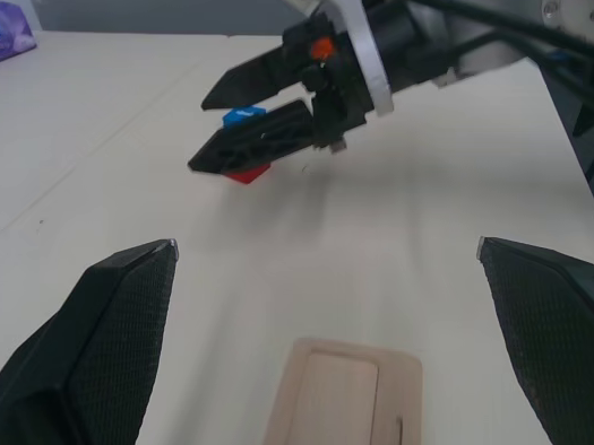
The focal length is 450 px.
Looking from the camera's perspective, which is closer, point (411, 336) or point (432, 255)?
point (411, 336)

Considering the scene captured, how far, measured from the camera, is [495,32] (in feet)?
0.72

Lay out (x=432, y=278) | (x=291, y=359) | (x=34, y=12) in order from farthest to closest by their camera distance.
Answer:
(x=34, y=12), (x=432, y=278), (x=291, y=359)

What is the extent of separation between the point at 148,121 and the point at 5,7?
37.1 cm

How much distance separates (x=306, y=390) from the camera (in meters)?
0.20

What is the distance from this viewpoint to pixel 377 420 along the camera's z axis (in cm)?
18.6

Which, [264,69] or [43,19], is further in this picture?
[43,19]

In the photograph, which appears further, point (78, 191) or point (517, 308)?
point (78, 191)

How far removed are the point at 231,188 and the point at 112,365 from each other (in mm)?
272

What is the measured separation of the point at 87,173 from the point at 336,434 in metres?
0.29

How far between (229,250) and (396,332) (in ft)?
0.38

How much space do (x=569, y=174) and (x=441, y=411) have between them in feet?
0.74

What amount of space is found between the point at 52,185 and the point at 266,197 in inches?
6.99

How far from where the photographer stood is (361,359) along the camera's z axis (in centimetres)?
21.2

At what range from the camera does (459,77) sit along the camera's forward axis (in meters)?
0.24

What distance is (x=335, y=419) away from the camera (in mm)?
188

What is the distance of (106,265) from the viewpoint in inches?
3.11

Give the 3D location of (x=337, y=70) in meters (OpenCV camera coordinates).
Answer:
(0.021, -0.078, 0.226)

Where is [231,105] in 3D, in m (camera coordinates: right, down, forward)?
(-0.044, -0.078, 0.294)

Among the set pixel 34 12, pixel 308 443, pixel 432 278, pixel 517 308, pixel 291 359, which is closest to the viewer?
pixel 517 308

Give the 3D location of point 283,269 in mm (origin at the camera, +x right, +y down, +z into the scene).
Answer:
(-8, 28, 265)

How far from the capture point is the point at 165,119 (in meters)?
0.44

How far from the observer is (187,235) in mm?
294
